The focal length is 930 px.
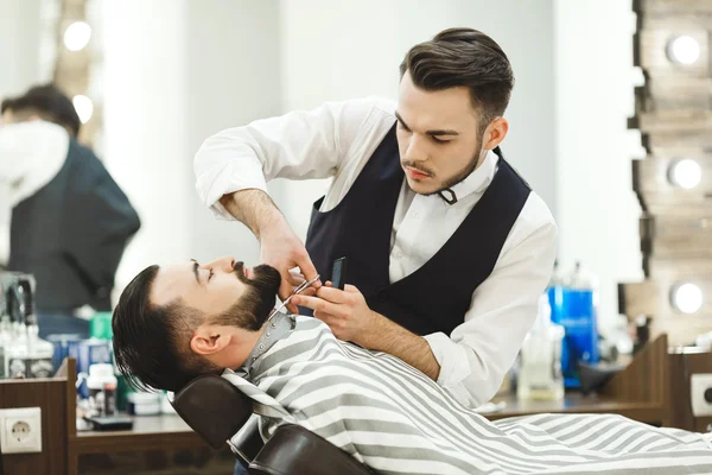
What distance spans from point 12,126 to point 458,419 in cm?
171

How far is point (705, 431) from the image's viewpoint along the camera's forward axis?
109 inches

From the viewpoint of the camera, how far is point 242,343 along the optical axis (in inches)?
72.6

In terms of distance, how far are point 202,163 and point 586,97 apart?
1836 millimetres

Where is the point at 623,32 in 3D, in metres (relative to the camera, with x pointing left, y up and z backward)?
(-0.96, 0.73, -3.32)

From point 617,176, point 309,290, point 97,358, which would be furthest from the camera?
point 617,176

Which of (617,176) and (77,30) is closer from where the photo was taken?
(77,30)

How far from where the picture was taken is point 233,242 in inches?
116

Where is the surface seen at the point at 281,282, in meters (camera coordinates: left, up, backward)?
(0.15, -0.09, -1.89)

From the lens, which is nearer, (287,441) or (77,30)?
(287,441)

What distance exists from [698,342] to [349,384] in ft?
5.85

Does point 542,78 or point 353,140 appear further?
point 542,78

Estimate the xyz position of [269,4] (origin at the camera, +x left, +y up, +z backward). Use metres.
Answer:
(0.28, 0.76, -3.03)

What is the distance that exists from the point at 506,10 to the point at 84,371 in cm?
193

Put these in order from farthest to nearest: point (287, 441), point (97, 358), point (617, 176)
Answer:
point (617, 176) → point (97, 358) → point (287, 441)

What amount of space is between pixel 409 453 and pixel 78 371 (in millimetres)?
1334

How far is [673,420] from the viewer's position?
2.76m

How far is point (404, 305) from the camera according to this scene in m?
2.13

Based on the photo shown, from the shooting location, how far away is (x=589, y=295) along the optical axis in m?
3.07

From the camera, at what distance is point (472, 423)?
6.12 feet

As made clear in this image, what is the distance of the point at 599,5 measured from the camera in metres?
3.41

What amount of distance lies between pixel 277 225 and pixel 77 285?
3.83 feet

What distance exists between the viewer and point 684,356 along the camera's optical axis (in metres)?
2.75
